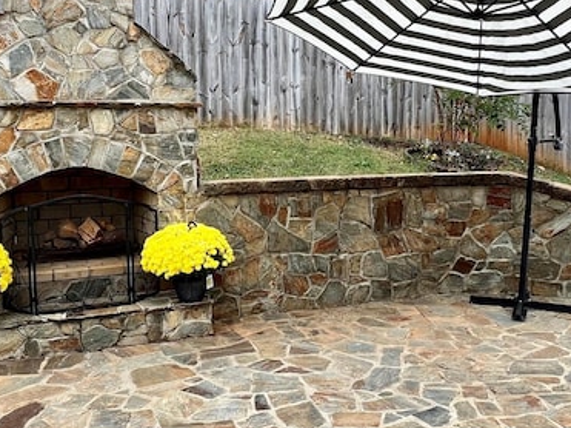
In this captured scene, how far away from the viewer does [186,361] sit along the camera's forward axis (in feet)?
12.6

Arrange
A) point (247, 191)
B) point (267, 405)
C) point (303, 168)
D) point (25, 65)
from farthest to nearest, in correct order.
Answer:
point (303, 168), point (247, 191), point (25, 65), point (267, 405)

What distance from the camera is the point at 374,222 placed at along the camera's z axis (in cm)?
496

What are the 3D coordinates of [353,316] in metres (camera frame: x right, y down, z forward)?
(0.49, 0.73, 4.70)

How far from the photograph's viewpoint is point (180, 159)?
4274 millimetres

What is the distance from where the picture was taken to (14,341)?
3.82 meters

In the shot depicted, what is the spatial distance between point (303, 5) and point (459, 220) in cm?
231

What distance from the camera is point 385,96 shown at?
7.17 meters

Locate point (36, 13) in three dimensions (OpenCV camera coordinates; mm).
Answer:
(-1501, -1210, 3825)

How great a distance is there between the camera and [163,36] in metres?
6.29

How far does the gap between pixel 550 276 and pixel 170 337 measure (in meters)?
3.07

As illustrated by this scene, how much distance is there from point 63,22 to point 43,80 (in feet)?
1.24

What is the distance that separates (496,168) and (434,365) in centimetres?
310

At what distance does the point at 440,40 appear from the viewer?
426 cm

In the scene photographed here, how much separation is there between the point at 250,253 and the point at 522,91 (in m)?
2.13

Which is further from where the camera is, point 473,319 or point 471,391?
point 473,319

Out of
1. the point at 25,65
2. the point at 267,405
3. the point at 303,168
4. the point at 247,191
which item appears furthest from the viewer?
the point at 303,168

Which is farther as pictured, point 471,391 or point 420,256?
point 420,256

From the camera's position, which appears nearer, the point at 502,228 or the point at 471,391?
the point at 471,391

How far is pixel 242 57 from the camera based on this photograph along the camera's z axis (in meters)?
6.61

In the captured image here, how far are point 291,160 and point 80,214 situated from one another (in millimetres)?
1894

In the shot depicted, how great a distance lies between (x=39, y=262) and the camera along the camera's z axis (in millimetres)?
4361

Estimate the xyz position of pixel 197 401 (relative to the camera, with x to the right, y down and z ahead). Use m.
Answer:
(-0.44, 0.94, 3.29)
